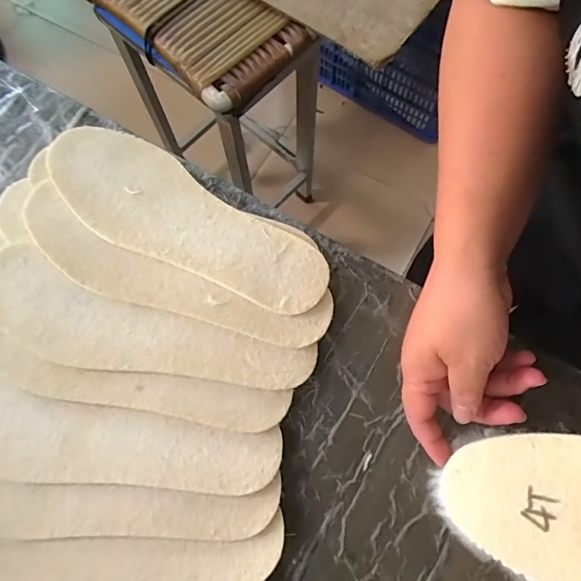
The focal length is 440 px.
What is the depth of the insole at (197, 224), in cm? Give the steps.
Edge pixels: (53, 141), (311, 309)
Physical span ~ 24.6 cm
Apparent span = sqrt((311 - 53)**2 + (309 - 141)**2) = 308 px
Depth = focal length * physical span / apparent span = 440 * 24.6 / 308 = 35.1 cm
